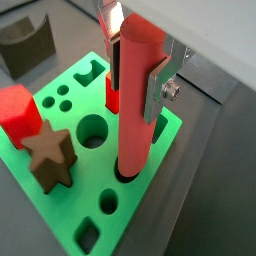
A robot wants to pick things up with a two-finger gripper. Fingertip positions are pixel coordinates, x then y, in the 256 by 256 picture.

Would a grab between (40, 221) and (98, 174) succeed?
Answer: No

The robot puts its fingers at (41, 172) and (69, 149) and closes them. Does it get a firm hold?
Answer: No

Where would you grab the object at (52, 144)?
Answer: [[26, 181], [80, 141]]

